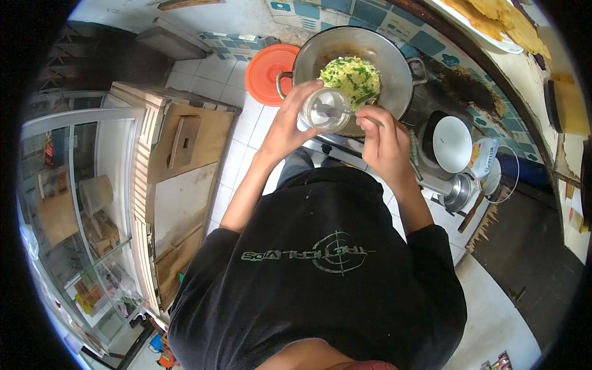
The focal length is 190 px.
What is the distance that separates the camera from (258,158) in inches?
13.30

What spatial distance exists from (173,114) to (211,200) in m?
0.90

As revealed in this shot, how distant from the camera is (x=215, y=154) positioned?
1.15 metres

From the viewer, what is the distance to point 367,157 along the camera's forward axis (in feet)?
0.81

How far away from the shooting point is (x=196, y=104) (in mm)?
741

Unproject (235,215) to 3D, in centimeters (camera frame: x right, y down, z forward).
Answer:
(-14.4, 6.3, 35.8)

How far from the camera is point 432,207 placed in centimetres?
151.5

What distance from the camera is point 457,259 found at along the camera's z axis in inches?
53.28

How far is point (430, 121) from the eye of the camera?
2.005ft

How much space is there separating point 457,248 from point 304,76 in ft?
6.61

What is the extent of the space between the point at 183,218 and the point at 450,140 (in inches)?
58.62

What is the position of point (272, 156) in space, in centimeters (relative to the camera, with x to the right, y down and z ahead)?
(-6.0, -4.8, 32.6)

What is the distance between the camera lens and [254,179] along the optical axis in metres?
0.35

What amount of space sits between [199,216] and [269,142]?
1251 mm

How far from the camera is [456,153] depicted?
569mm

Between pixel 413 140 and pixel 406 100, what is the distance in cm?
15.1

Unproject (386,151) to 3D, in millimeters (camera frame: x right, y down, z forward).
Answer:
(94, -38, 209)

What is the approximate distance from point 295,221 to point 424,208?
0.24 metres
